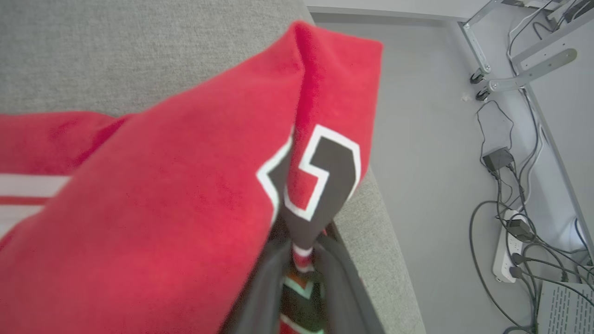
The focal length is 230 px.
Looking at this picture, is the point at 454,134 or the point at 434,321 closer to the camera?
the point at 434,321

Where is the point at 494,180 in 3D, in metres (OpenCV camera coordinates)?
(0.560, 0.040, 0.638)

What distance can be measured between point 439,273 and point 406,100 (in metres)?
0.451

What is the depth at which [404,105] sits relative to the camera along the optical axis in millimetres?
647

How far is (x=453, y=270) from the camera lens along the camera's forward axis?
1.763ft

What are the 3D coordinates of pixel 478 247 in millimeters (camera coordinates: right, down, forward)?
(461, 204, 572)

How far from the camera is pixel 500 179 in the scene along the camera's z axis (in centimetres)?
63.3

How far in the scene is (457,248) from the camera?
1.821 ft

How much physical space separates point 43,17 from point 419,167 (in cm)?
66.8

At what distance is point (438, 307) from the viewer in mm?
508

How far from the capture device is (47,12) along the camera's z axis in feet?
0.417

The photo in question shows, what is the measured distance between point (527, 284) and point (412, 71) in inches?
25.76

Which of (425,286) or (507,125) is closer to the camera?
(425,286)

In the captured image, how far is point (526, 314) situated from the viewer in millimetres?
560

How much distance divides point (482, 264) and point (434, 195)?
8.06 inches

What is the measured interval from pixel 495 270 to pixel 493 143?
357 millimetres

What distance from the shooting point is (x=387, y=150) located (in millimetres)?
595

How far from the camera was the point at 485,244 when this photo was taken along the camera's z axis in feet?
1.892

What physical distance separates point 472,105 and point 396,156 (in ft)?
1.134

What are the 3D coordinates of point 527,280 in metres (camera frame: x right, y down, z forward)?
(0.604, 0.299, 0.576)
